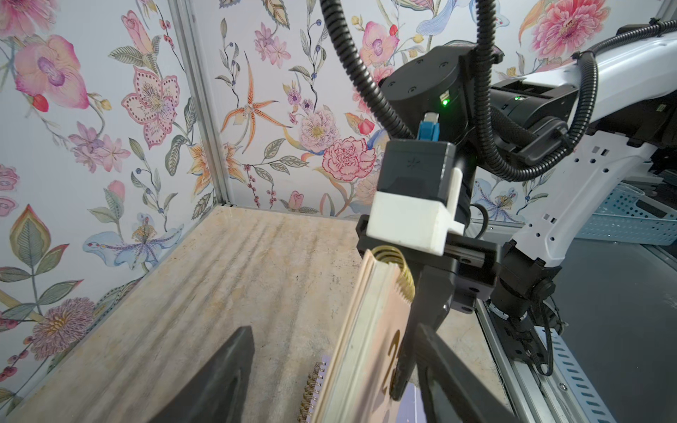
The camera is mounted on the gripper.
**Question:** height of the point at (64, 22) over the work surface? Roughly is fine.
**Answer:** 433 millimetres

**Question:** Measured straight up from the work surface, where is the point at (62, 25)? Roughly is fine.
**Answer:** 430 millimetres

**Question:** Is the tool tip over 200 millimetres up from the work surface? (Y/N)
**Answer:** Y

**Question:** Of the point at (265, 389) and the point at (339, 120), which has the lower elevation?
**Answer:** the point at (265, 389)

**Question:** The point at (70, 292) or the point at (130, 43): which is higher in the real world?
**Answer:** the point at (130, 43)

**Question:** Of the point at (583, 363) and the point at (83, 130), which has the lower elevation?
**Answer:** the point at (583, 363)

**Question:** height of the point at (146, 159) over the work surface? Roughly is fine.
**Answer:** 203 millimetres

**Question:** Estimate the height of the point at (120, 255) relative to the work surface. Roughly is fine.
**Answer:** 63 millimetres

